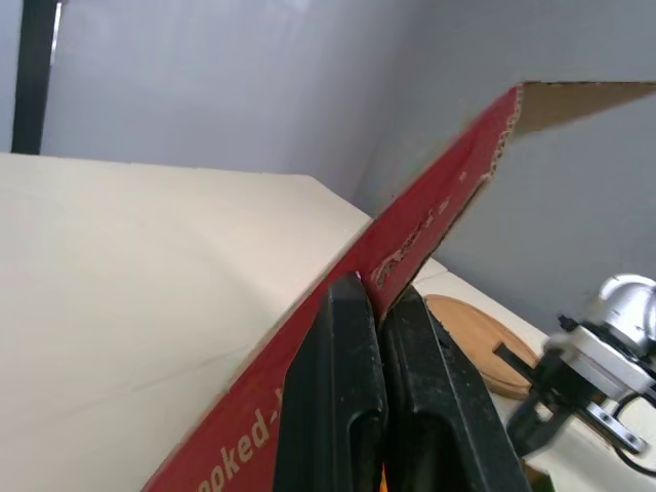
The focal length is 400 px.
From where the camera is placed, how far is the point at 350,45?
0.86 metres

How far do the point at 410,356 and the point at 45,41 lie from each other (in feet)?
2.27

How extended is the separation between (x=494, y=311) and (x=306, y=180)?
1.521ft

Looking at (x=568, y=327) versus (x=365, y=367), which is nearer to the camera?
(x=365, y=367)

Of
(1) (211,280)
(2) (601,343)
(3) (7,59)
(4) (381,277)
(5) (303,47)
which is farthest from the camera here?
(5) (303,47)

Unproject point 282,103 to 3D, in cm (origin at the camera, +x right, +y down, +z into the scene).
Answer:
(-10.1, -29.7, 83.4)

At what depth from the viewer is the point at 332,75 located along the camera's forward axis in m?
0.87

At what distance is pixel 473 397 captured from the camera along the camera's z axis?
6.0cm

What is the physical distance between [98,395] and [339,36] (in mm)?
809

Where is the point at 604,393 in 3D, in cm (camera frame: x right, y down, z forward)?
(19.2, 10.3, 28.2)

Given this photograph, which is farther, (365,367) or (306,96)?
(306,96)

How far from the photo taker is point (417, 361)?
0.208 feet

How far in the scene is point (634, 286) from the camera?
332mm

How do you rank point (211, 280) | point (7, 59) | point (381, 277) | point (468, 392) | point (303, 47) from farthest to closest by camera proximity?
1. point (303, 47)
2. point (7, 59)
3. point (211, 280)
4. point (381, 277)
5. point (468, 392)

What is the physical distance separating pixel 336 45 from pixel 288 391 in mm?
899

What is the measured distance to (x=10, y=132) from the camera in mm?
564

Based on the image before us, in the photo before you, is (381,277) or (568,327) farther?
(568,327)

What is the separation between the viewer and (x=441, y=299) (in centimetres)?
60.5

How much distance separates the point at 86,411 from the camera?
0.794 feet

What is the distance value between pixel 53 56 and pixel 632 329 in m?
0.74

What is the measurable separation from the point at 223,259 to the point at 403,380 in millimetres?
415

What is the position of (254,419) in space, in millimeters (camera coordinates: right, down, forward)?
(-20, 46, 107)

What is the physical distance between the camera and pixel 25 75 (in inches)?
21.42
